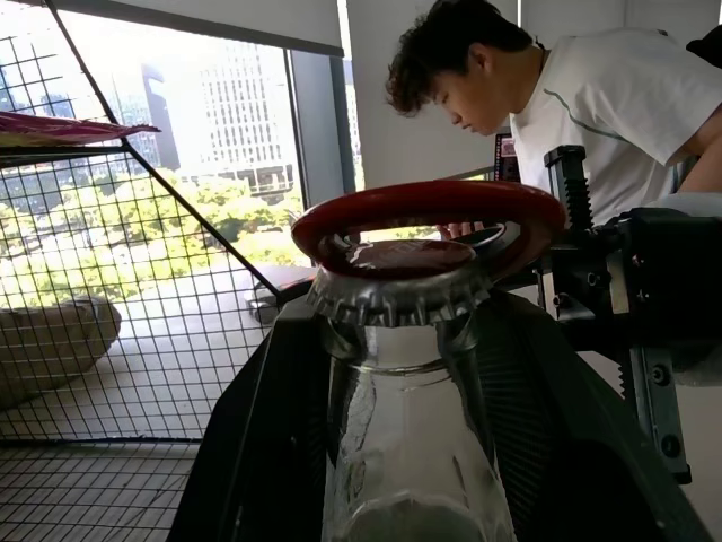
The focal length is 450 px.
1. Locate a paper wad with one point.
I'd need a view that shows the paper wad, and this one doesn't.
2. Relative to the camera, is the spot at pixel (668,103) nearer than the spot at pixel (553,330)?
no
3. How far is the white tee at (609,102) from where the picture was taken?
78.4 cm
